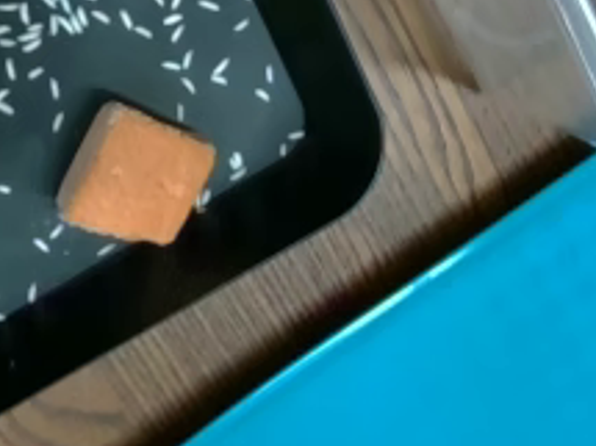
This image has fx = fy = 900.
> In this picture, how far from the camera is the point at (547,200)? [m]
0.341 m.
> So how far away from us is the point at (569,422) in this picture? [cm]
38.5 cm.
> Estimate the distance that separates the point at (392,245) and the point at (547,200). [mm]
58 mm.
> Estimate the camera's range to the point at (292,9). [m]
0.278 m.
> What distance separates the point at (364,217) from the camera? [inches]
13.0 in.
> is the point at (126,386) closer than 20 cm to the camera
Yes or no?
No.
